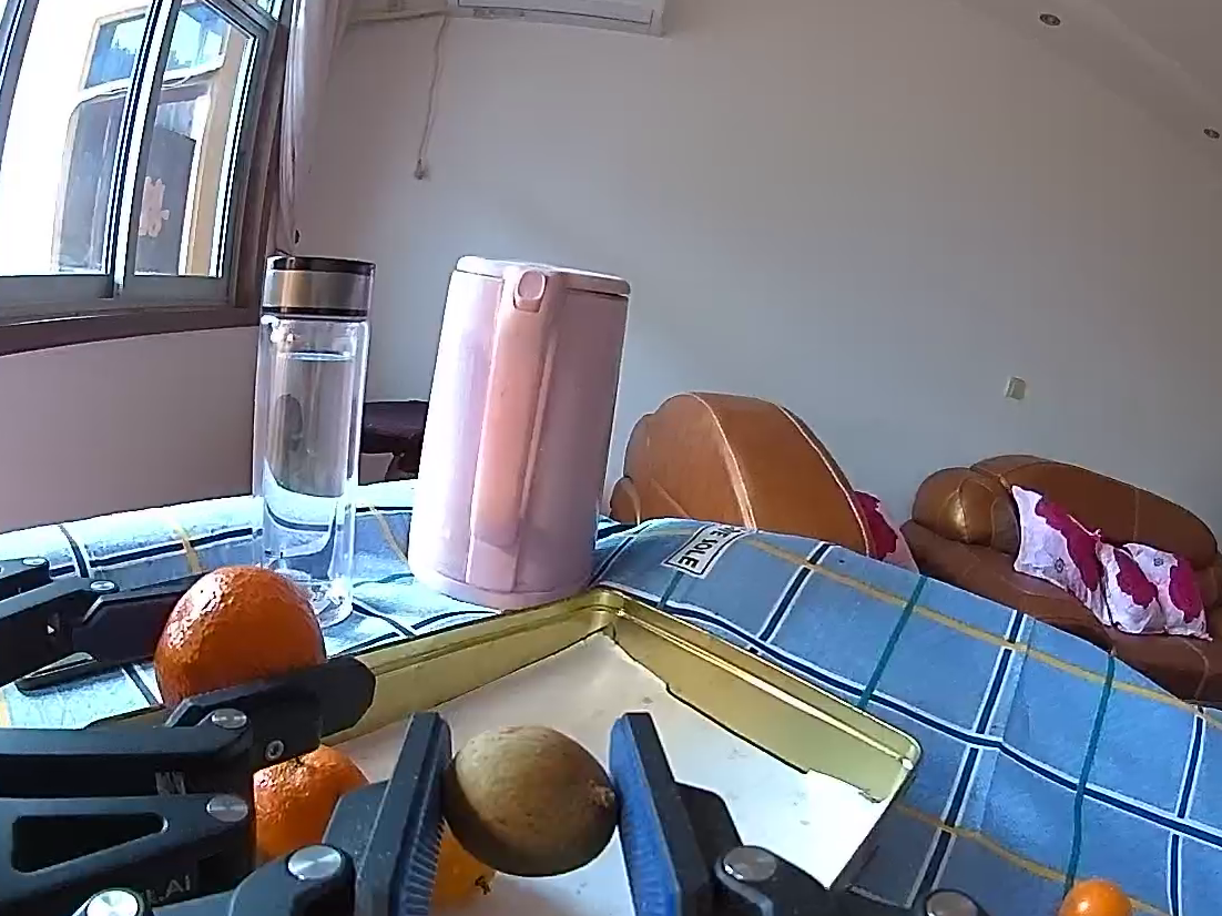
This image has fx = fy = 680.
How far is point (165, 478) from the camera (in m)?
1.664
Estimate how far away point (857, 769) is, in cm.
27.6
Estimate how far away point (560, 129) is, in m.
2.123
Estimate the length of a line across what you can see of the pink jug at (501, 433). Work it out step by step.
Real span ≈ 12.4 cm
Edge pixels: (426, 423), (608, 449)
Span in pixels = √((608 - 426)² + (449 - 423)²) = 184 px
